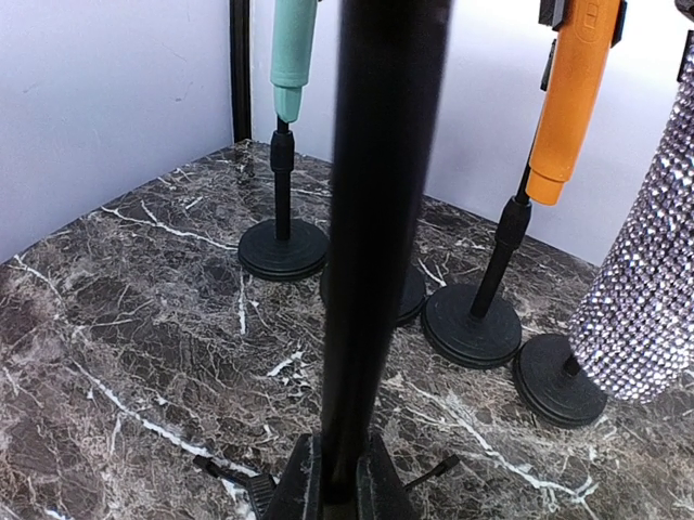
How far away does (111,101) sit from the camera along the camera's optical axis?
493 mm

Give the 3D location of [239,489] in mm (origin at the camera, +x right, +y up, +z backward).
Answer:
(-70, -163, -225)

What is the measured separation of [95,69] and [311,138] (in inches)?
16.37

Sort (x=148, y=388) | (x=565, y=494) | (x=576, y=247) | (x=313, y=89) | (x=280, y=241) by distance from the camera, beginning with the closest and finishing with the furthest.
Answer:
1. (x=565, y=494)
2. (x=148, y=388)
3. (x=280, y=241)
4. (x=576, y=247)
5. (x=313, y=89)

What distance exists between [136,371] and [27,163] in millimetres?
387

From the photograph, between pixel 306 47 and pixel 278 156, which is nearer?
pixel 306 47

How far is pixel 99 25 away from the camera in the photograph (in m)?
0.410

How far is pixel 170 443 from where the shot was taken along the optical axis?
0.245 metres

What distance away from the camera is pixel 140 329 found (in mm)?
332

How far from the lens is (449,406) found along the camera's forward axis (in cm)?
29.2

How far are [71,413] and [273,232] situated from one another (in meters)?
0.303

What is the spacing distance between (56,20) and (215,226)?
15.93 inches

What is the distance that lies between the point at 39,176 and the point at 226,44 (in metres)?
0.435

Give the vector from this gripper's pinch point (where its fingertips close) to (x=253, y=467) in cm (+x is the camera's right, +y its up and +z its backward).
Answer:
(-6.2, -10.0, -14.7)

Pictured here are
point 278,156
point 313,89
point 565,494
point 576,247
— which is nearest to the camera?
point 565,494

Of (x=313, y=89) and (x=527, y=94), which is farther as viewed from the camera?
(x=313, y=89)

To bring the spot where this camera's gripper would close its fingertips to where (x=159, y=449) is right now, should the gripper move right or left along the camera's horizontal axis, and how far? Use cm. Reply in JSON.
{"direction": "left", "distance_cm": 13.7}

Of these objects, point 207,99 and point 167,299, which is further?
point 207,99

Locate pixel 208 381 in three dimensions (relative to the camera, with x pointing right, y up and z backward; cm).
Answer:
(-11.0, -10.4, -29.6)

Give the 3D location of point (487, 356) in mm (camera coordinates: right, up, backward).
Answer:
(140, -89, -318)

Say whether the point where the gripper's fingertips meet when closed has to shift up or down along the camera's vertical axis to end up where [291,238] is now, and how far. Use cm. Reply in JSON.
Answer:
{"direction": "up", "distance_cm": 7.8}

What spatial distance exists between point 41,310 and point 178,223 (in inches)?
8.63

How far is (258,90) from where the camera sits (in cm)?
70.7

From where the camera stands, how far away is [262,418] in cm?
27.4

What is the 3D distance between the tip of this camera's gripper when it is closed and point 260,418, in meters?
0.204

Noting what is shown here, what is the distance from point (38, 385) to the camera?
26.0cm

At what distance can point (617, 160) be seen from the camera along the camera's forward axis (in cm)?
40.8
